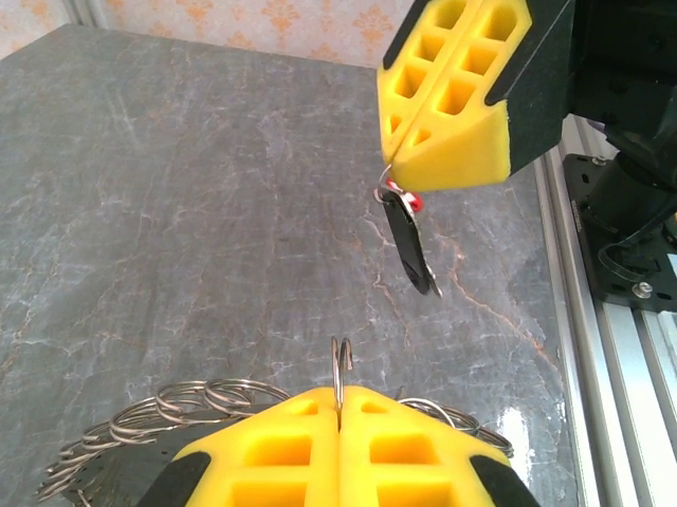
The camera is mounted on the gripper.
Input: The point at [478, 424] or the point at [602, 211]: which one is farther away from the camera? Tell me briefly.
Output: The point at [602, 211] lies farther out.
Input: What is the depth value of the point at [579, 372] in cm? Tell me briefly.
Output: I'd estimate 29.7 cm.
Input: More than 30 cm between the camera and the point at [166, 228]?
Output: yes
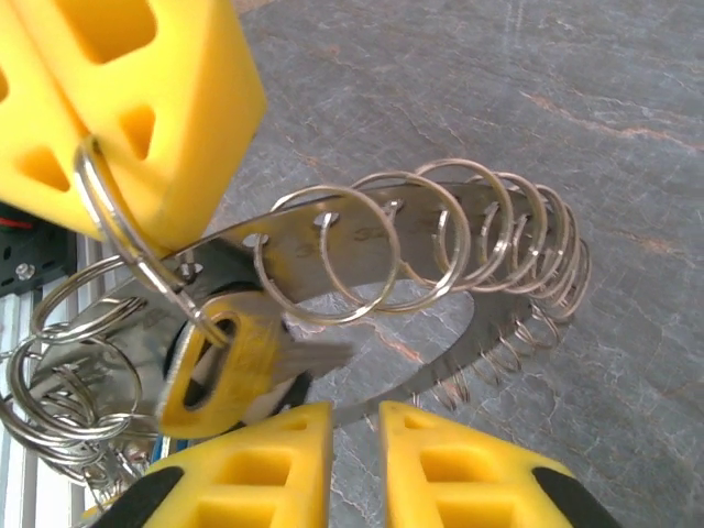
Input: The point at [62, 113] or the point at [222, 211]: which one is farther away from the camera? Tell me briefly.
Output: The point at [222, 211] lies farther out.
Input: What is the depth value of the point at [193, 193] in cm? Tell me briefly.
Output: I'd estimate 6.1 cm.
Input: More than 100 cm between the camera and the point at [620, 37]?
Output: no
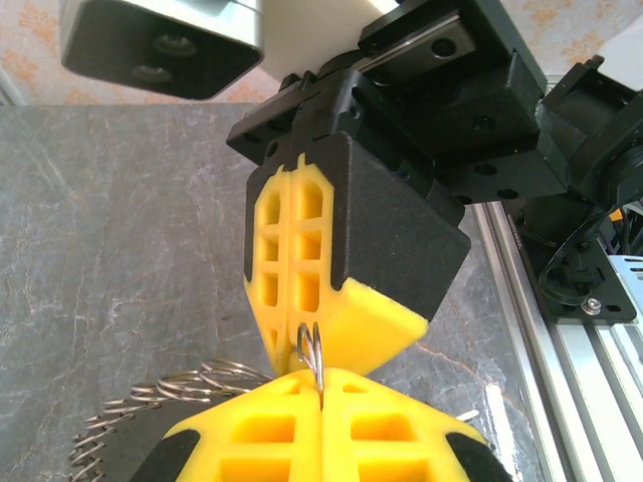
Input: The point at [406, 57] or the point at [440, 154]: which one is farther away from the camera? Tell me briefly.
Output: The point at [440, 154] lies farther out.
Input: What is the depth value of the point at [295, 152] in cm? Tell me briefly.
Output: I'd estimate 11.3 cm.
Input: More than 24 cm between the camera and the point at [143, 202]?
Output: yes
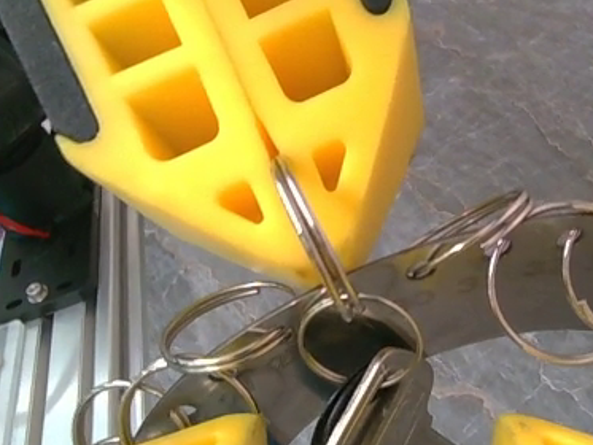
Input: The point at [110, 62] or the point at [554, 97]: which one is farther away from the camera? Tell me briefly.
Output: The point at [554, 97] lies farther out.
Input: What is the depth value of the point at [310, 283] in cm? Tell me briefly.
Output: I'd estimate 8.7 cm.
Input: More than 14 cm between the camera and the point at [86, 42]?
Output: no
